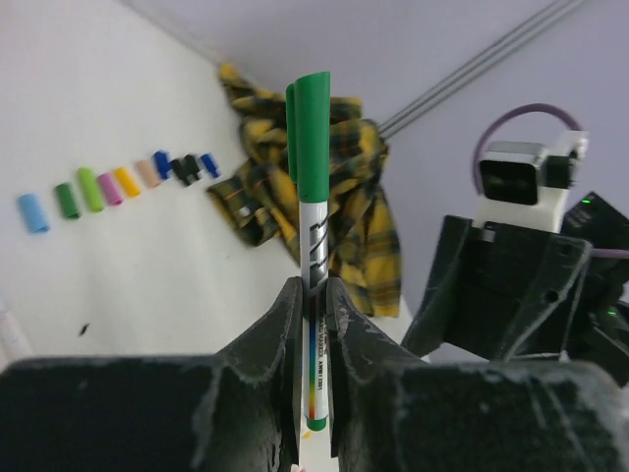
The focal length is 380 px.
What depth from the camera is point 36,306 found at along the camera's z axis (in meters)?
0.264

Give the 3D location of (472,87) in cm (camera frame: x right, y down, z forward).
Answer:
(36.2, -35.3, 90.8)

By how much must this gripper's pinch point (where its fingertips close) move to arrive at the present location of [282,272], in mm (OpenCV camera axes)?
(-49, 32, 378)

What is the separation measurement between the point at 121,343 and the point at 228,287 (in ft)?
0.464

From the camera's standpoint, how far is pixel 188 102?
54.7 cm

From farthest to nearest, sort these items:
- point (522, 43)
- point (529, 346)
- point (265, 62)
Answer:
1. point (522, 43)
2. point (265, 62)
3. point (529, 346)

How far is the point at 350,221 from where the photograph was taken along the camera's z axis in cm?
65.9

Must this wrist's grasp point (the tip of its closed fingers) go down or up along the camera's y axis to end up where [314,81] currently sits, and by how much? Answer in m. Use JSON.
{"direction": "up", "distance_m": 0.067}

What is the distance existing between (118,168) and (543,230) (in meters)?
0.377

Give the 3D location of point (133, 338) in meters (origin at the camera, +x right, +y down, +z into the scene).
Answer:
(-0.152, 0.084, 0.309)

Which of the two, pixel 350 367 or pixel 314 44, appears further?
pixel 314 44

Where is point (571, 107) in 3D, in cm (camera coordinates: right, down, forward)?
(52.4, -26.6, 79.1)

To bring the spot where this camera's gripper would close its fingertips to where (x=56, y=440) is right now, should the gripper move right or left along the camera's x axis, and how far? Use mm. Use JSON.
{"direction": "left", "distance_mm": 19}

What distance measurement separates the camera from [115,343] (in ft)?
0.971

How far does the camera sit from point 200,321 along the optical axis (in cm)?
37.2

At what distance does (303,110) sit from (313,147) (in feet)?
0.039

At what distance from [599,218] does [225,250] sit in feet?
1.209

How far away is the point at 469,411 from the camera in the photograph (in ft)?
0.103

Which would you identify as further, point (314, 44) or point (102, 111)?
point (314, 44)

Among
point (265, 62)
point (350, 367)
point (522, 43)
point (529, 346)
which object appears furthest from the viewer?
point (522, 43)

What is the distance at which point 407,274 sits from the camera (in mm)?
930

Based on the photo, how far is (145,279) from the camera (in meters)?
0.346

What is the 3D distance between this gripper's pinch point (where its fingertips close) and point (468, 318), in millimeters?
178

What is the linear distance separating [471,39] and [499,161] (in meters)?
0.718

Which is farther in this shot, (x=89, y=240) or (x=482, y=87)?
(x=482, y=87)

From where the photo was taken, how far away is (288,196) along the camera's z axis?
1.784 ft

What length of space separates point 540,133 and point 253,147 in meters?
0.627
